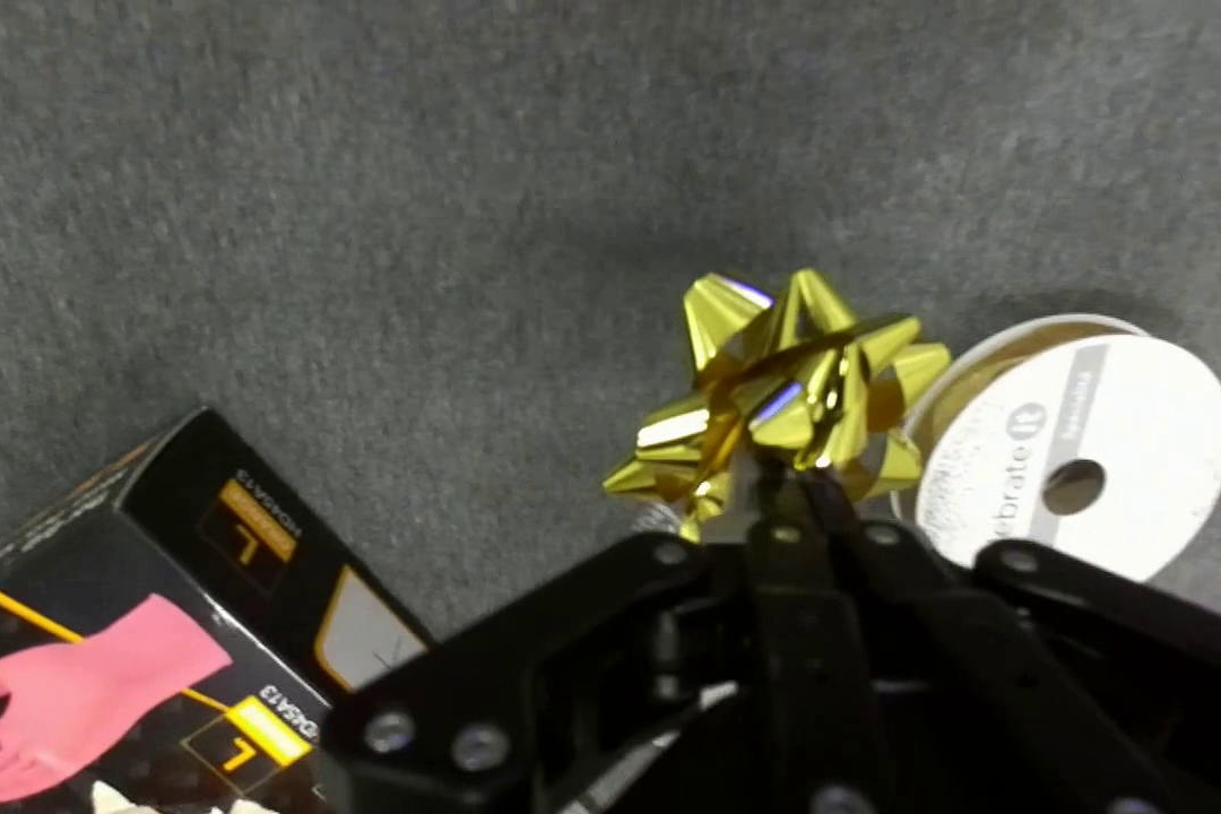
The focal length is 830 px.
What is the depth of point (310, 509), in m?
0.25
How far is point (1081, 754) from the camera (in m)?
0.07
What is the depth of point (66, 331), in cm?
22.2
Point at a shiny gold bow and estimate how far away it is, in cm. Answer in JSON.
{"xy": [813, 386], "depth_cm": 15.4}
